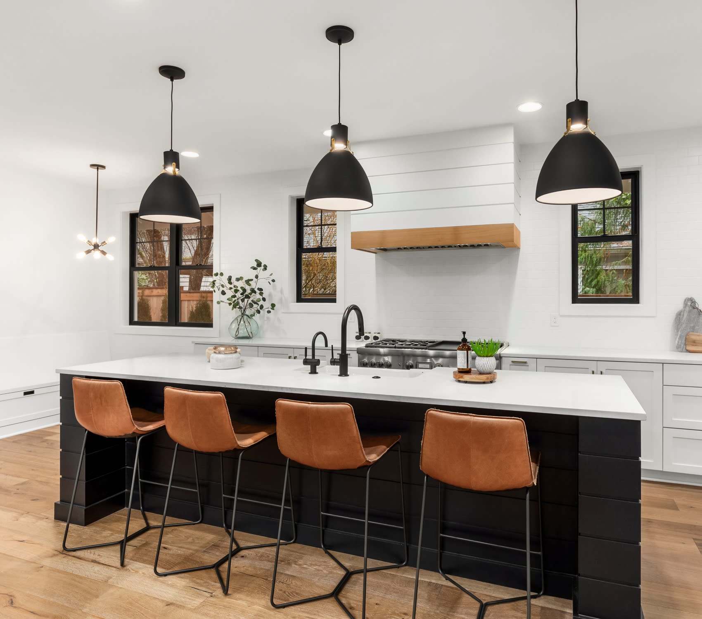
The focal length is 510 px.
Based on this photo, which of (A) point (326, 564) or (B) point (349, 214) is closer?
(A) point (326, 564)

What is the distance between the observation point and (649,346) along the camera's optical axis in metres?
4.26

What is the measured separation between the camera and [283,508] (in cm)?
236

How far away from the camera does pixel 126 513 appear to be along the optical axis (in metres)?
3.29

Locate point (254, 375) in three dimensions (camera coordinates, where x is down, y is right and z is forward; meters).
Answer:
(0.36, -0.52, 2.78)

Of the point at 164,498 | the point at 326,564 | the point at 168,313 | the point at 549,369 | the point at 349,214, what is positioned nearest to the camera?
the point at 326,564

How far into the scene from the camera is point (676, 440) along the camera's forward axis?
12.1 feet

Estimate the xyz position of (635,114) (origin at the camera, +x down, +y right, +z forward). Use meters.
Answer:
(-1.46, 2.13, 3.85)

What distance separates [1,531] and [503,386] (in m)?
2.97

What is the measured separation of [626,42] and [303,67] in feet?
5.98

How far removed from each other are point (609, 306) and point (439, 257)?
59.2 inches

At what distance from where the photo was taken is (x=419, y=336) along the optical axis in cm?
489

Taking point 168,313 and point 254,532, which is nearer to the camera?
point 254,532

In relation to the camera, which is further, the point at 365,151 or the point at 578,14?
the point at 365,151

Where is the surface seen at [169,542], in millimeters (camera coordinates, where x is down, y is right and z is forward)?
(1290, -1005, 2852)

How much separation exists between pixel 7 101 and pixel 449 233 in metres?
3.41

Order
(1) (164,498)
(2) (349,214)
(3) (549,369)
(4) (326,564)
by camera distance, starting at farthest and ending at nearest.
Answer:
(2) (349,214) > (3) (549,369) > (1) (164,498) > (4) (326,564)

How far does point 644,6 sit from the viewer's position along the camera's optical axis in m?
2.50

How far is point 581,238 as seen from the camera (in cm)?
452

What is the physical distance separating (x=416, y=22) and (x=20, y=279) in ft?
16.1

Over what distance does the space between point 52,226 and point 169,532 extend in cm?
425

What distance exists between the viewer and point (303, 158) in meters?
5.08

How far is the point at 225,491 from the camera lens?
9.89 ft
